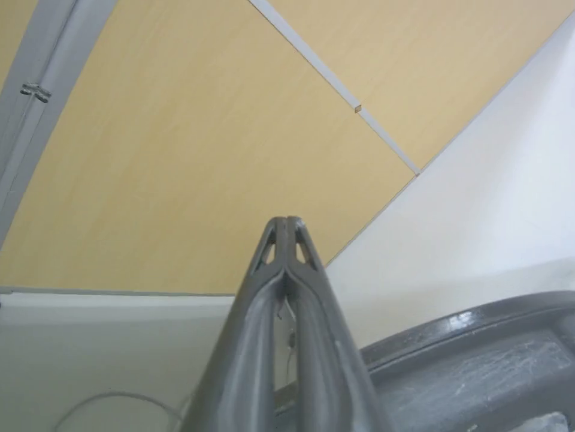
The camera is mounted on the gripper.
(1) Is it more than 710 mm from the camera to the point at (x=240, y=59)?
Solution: No.
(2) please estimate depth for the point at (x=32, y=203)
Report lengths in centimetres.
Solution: 48.0 cm.
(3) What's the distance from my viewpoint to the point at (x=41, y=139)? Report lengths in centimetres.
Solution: 42.5 cm.
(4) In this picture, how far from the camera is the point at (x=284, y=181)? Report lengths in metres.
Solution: 0.731 m.
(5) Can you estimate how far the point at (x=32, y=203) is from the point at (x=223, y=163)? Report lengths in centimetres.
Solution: 33.4 cm.
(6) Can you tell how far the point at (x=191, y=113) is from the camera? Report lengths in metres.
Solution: 0.510 m.
